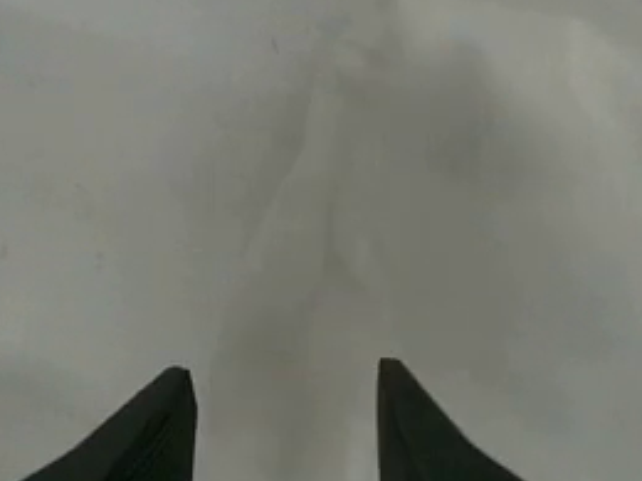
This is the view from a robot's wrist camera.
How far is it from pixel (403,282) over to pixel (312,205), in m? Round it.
roughly 0.03 m
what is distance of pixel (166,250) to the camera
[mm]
235 mm, roughly.
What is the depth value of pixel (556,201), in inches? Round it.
Roughly 8 in from the viewpoint.
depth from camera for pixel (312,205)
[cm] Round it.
Pixel (312,205) sits about 22 cm away.
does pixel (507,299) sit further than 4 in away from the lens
yes
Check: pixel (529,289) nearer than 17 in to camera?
yes
